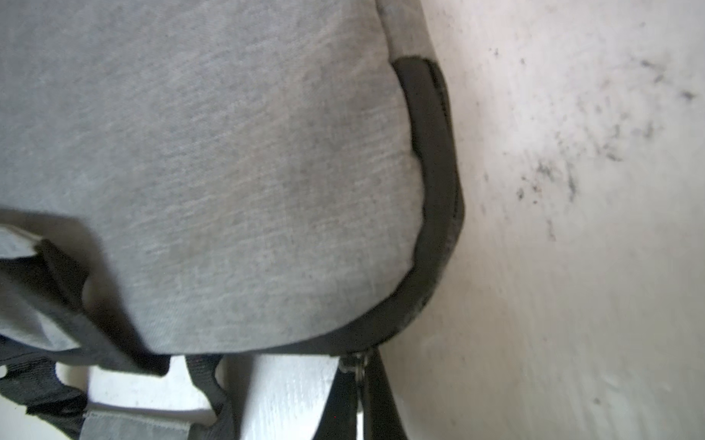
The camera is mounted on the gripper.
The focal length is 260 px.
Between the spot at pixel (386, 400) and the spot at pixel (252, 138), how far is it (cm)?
8.2 cm

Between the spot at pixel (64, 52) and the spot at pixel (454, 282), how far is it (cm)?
18.7 cm

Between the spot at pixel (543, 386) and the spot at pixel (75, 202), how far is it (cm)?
18.4 cm

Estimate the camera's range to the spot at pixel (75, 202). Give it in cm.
10.2 cm

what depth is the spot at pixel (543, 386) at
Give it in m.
0.085 m

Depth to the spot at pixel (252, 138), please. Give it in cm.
8.3 cm

